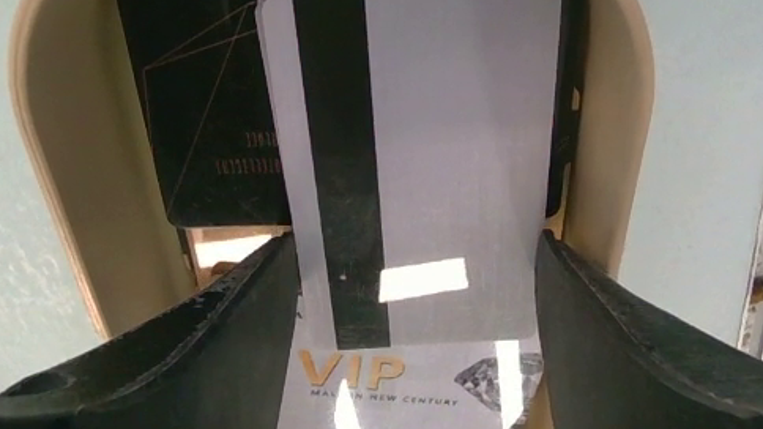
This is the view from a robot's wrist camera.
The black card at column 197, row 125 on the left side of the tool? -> yes
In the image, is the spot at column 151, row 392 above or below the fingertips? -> below
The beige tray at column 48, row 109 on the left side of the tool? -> yes
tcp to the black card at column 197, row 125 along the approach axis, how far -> 1.1 cm
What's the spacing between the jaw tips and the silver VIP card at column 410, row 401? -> 5.2 cm
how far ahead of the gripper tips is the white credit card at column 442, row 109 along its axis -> 1.2 cm
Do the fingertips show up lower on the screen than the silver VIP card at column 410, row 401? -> no
